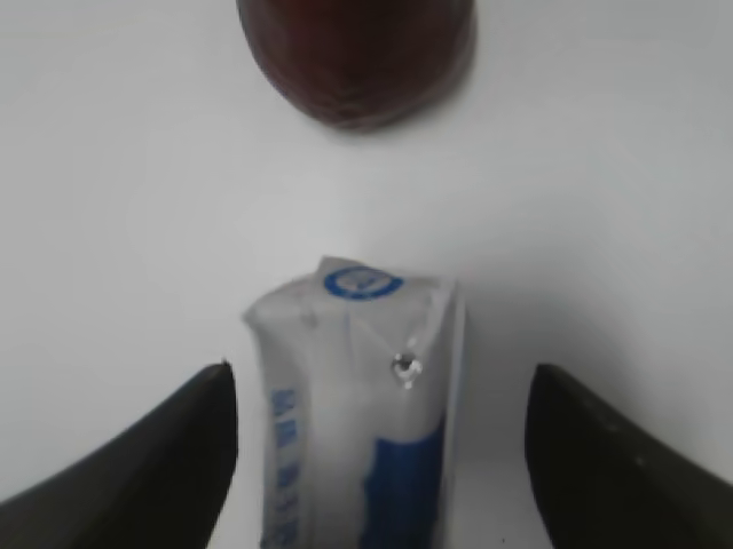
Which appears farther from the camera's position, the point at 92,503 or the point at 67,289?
the point at 67,289

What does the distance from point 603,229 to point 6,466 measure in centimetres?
21.3

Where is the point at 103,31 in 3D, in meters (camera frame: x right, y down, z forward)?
(-0.091, -0.078, 0.195)

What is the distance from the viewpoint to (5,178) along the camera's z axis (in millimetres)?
197

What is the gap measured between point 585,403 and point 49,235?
7.05 inches

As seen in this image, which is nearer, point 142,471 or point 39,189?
point 142,471

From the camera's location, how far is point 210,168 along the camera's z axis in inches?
7.44

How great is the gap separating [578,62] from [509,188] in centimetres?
4.4

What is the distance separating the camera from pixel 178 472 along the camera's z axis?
90 mm

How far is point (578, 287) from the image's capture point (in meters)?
0.173

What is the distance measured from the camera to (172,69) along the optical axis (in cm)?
19.2

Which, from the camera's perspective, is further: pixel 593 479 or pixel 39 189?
pixel 39 189

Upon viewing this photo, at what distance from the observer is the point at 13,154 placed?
197 mm

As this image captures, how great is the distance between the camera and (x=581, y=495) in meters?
0.092

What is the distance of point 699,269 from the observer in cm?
16.9

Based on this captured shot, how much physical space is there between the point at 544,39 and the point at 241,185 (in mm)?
107

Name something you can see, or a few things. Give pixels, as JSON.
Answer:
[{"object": "milk", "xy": [356, 400]}]

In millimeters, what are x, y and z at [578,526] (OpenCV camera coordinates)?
(34, 44, 94)
